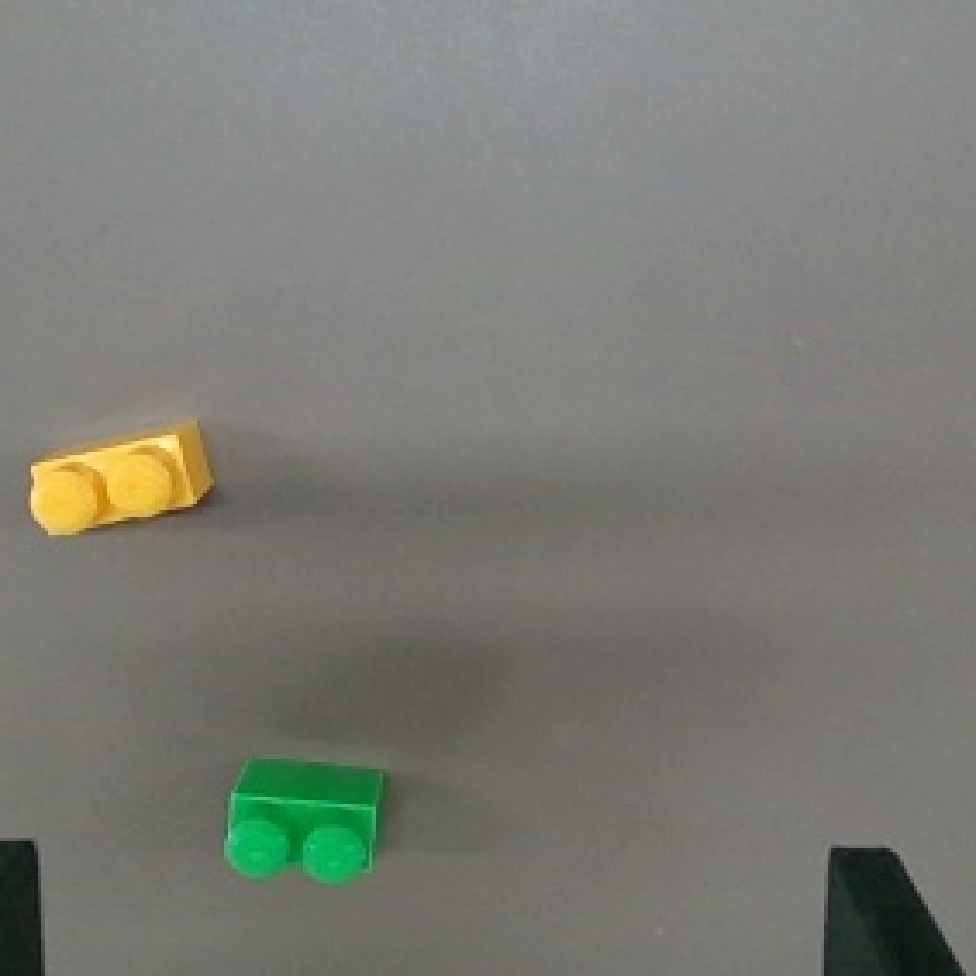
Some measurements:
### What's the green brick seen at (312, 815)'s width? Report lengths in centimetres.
4.6 centimetres

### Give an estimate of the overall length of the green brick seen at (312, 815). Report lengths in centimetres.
6.4 centimetres

